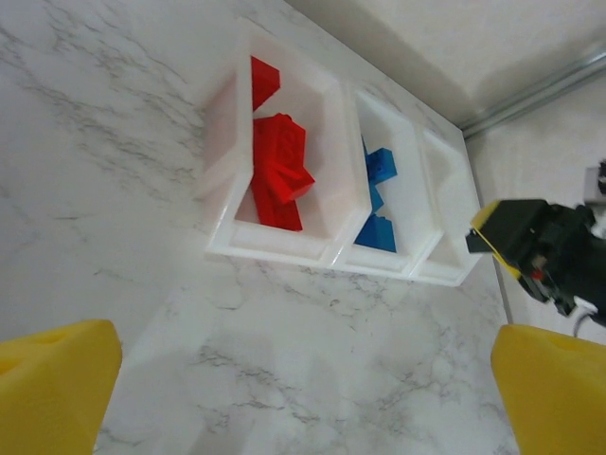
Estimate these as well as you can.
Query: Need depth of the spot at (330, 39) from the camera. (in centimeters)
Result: About 53.2 cm.
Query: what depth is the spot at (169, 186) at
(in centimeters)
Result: About 29.2 cm.
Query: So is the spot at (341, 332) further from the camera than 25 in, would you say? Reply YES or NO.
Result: NO.
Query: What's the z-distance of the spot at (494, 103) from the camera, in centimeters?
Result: About 74.6 cm.
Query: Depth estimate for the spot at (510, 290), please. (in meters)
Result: About 0.668 m.
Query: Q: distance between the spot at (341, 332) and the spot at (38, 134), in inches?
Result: About 11.6 in.
